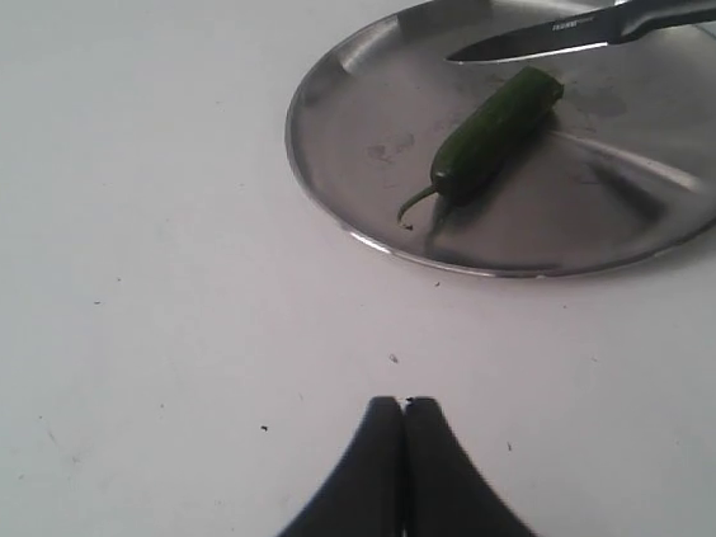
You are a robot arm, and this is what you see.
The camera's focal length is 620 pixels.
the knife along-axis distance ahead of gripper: 0.289 meters
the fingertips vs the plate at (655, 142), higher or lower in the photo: lower
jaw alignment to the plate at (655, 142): 0.140 meters to the right, 0.020 meters up
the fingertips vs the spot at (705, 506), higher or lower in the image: higher
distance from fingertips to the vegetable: 0.226 meters
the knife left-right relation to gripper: right
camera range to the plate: 0.342 meters
